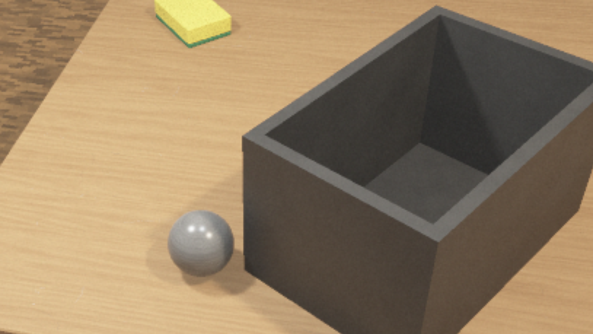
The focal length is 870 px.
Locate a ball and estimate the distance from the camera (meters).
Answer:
[200,242], 0.822 meters

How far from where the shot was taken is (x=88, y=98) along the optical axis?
1.102m

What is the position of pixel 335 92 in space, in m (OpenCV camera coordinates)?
(0.036, -0.070, 0.836)

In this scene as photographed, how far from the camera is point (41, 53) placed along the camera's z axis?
2396 millimetres

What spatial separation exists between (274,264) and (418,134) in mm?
283

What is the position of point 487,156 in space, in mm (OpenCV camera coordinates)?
(205, -10, 986)

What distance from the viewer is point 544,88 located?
0.898m

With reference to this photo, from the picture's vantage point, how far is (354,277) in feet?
2.495

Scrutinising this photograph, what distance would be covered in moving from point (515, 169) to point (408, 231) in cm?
11.5

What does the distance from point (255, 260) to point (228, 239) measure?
3.6 centimetres

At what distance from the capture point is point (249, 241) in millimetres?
842

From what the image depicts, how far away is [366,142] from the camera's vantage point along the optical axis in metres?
0.932

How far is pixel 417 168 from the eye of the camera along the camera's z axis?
1.003 metres

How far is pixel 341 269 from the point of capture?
767mm

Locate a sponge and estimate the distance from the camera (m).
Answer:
(193,16), 1.204 m
